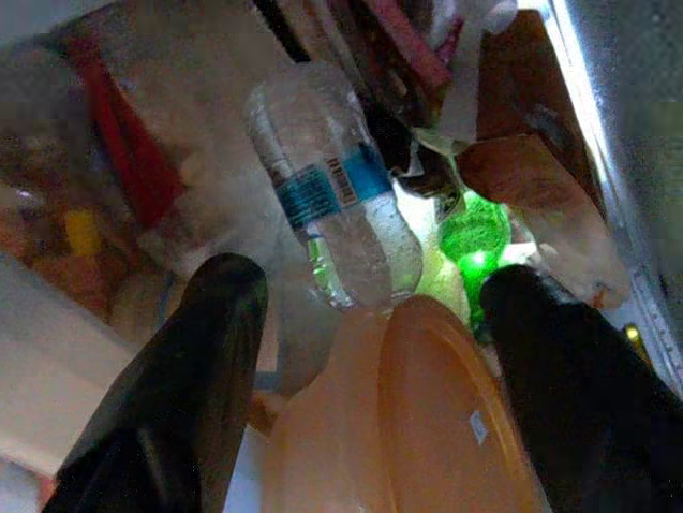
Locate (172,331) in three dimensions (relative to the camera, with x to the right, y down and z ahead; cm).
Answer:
(-2.7, 1.2, 7.1)

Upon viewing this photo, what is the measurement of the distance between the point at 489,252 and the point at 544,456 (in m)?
0.36

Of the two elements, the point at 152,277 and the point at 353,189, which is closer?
the point at 353,189

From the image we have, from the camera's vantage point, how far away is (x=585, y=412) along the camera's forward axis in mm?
62

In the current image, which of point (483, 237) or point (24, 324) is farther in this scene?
point (483, 237)

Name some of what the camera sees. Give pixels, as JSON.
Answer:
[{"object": "water bottle", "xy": [326, 204]}]

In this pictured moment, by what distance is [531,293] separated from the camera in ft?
0.28

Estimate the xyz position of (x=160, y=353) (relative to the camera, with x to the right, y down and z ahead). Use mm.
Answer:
(-27, 15, 66)

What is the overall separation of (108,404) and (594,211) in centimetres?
35.3

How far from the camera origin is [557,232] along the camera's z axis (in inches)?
14.87

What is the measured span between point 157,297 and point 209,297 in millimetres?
254

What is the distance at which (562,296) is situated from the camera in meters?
0.08

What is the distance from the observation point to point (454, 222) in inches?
16.76

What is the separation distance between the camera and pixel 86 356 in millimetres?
127

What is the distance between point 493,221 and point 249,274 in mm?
361

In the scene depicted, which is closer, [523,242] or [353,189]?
[353,189]

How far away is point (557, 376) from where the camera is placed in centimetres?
6.9

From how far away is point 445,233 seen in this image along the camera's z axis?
43.3cm
